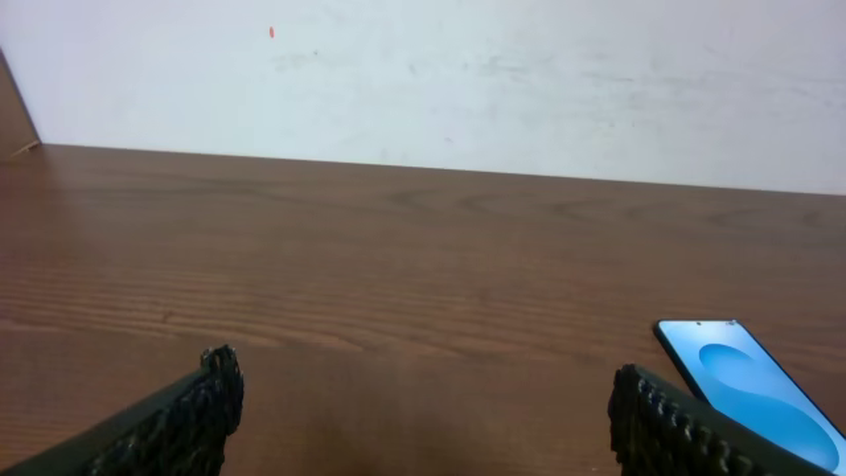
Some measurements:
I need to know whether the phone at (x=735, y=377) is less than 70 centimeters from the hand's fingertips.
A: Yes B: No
A: Yes
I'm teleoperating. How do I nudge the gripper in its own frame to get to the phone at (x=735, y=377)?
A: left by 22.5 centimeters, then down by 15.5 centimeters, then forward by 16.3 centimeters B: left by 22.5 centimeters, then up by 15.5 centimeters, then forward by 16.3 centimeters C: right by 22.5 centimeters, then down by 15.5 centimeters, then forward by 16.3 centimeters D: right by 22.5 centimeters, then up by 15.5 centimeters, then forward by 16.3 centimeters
C: right by 22.5 centimeters, then down by 15.5 centimeters, then forward by 16.3 centimeters
